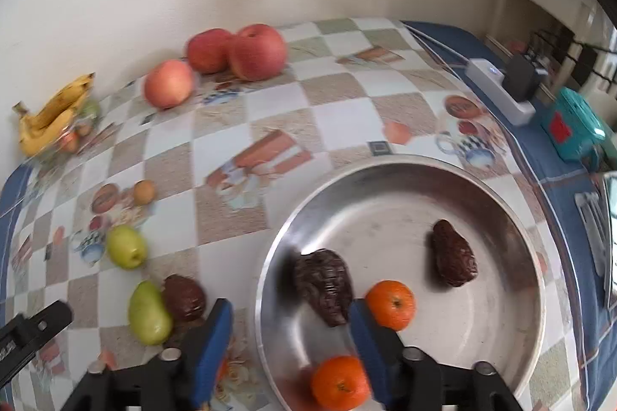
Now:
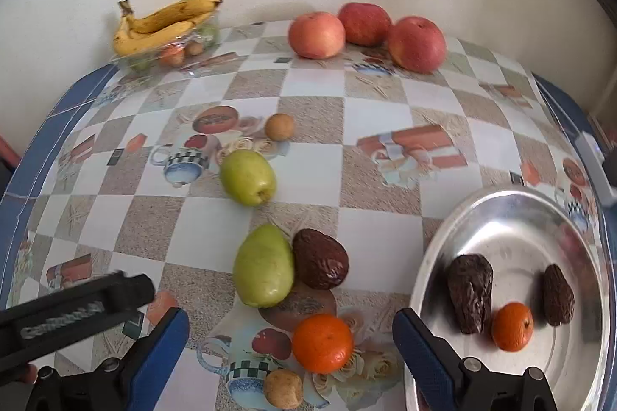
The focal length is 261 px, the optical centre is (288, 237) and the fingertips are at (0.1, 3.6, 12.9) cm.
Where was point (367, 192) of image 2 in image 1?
[217, 224]
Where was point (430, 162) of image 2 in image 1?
[272, 172]
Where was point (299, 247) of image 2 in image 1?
[165, 293]
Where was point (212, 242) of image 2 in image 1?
[121, 304]
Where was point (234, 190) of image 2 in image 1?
[117, 261]
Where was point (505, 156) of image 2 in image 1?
[360, 129]
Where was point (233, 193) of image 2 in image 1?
[118, 263]
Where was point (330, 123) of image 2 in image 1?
[182, 171]
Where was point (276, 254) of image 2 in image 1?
[147, 305]
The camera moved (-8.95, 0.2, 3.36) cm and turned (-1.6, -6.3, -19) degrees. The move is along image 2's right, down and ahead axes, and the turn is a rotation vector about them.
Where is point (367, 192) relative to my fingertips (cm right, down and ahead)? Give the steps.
Match in image 1: (217, 224)
Lens distortion: small
With the camera's turn undone = (217, 224) rotated by (1.6, 6.3, 19) degrees = (255, 200)
Shift in x = 255 - 367 = -112 px
Pixels from centre = 255 - 288 = -33 px
Depth = (focal length * move right - pixels from centre * move ahead) / shift = (261 * (-8.95) - (-33) * 3.36) / (-112) = (-2335.95 - (-110.88)) / (-112) = -2225.07 / (-112) = 19.9 cm
Right of the camera: about 6.2 cm
Down from the camera: about -3.6 cm
From the fingertips = (right, down, depth) - fingertips = (6.2, -3.6, 19.9) - (0.1, 3.6, 12.9) = (6.1, -7.2, 7.0) cm
Between the fingers? no
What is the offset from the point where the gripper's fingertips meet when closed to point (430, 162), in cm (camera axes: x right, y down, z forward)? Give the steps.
Match in image 1: (272, 172)
Lens distortion: too large to triangulate
Depth by eye: about 19.1 cm
Right of the camera: about 12.0 cm
Down from the camera: about -6.4 cm
From the fingertips = (right, down, depth) - fingertips = (12.0, -6.4, 19.1) - (0.1, 3.6, 12.9) = (11.9, -10.0, 6.2) cm
Between the fingers? no
